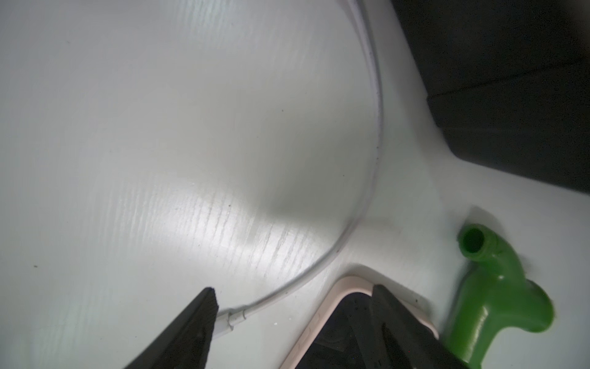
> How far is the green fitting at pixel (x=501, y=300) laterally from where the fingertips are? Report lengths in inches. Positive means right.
4.7
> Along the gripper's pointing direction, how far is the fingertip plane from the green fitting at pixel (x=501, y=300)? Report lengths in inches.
0.7
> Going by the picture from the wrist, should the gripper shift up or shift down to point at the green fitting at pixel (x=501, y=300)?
down
